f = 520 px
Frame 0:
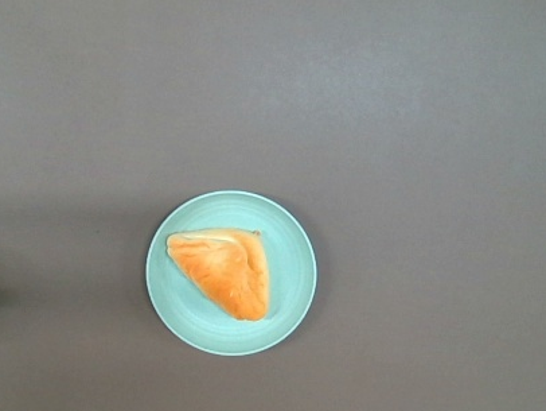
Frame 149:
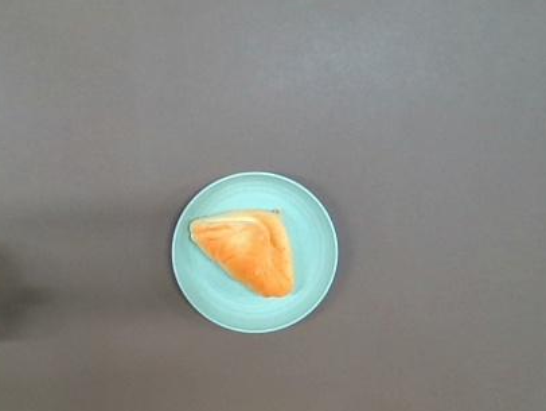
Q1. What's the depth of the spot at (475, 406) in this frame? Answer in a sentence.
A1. The spot at (475, 406) appears at a camera distance of 27.0 inches.

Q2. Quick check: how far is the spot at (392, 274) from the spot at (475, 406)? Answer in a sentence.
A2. As the crow flies, the spot at (392, 274) to the spot at (475, 406) is 8.5 inches.

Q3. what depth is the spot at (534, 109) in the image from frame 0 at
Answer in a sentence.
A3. Along the camera's viewing axis, the spot at (534, 109) in the image from frame 0 is 24.1 inches out.

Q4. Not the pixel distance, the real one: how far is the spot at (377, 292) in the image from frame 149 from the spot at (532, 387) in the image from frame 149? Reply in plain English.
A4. Straight-line distance, the spot at (377, 292) in the image from frame 149 to the spot at (532, 387) in the image from frame 149: 9.6 inches.

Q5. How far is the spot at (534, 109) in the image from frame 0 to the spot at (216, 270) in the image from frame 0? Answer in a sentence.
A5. The spot at (216, 270) in the image from frame 0 lies at a distance from the spot at (534, 109) in the image from frame 0 of about 15.7 inches.

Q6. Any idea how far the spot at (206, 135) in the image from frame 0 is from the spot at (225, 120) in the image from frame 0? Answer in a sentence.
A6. As the crow flies, the spot at (206, 135) in the image from frame 0 to the spot at (225, 120) in the image from frame 0 is 1.1 inches.

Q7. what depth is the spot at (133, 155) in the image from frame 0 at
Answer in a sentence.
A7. In camera coordinates, the spot at (133, 155) in the image from frame 0 has a depth of 23.7 inches.

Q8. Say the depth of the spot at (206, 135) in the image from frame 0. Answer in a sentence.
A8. The image puts the spot at (206, 135) in the image from frame 0 at a depth of 23.7 inches.

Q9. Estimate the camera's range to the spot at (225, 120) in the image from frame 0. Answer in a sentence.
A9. In camera coordinates, the spot at (225, 120) in the image from frame 0 has a depth of 23.6 inches.

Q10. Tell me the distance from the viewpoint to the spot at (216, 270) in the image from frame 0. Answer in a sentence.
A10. The camera is separated from the spot at (216, 270) in the image from frame 0 by 22.6 inches.

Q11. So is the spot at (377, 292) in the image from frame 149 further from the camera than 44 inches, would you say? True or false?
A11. False

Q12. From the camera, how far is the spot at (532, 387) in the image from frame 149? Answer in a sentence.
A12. Relative to the camera, the spot at (532, 387) in the image from frame 149 sits at a depth of 27.0 inches.

